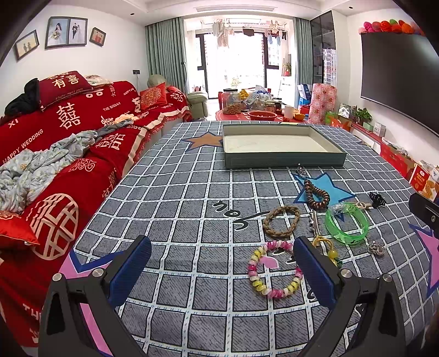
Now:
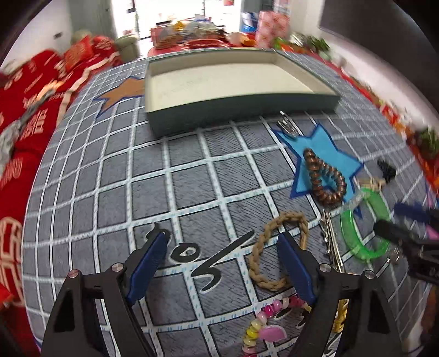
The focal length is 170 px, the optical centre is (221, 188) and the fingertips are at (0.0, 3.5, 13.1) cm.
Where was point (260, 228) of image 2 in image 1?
[273, 210]
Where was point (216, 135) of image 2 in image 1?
[259, 172]
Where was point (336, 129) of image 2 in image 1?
[338, 176]
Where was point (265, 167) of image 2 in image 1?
[282, 189]
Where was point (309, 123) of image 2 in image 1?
[318, 172]
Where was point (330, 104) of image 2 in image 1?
[337, 160]
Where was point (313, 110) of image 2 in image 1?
[325, 165]
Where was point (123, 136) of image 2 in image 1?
[206, 164]
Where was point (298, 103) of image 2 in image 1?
[312, 159]
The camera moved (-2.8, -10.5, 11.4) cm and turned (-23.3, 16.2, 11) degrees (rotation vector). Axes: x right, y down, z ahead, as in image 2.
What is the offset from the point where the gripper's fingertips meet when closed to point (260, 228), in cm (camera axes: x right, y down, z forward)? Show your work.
Match in image 1: (273, 210)
Lens distortion: small
Without the rotation = (273, 210) rotated by (23.3, -16.2, -11) degrees = (221, 134)
Disparity in y = 134 - 228 = -94 px
Pixels from centre = 134 - 188 = -54 px
Depth = (focal length * move down - pixels from centre * move ahead) / disparity = (170 * (-10.5) - (-54) * 11.4) / (-94) = (-1785 - (-615.6)) / (-94) = -1169.4 / (-94) = 12.4 cm
Right of the camera ~ 2.9 cm
Down from the camera ~ 3.1 cm
Offset = (right, down, depth) - fingertips = (2.9, 3.1, 12.4) - (0.0, 3.5, 13.1) = (2.9, -0.4, -0.7) cm
Between the fingers? maybe
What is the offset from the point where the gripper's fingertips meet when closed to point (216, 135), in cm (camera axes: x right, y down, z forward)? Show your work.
Match in image 1: (259, 172)
Lens distortion: small
Without the rotation = (259, 172) rotated by (23.3, -16.2, -11) degrees = (200, 93)
Disparity in y = 93 - 135 = -42 px
Pixels from centre = 93 - 188 = -95 px
Depth = (focal length * move down - pixels from centre * move ahead) / disparity = (170 * (-10.5) - (-95) * 11.4) / (-42) = (-1785 - (-1083)) / (-42) = -702 / (-42) = 16.7 cm
Right of the camera = (x - centre x) * depth / focal length = (216 - 221) * 16.7 / 170 = -0.5 cm
Down from the camera = (y - centre y) * depth / focal length = (135 - 188) * 16.7 / 170 = -5.2 cm
Offset = (right, down, depth) - fingertips = (-0.5, -5.2, 16.7) - (0.0, 3.5, 13.1) = (-0.5, -8.7, 3.6) cm
Between the fingers? no
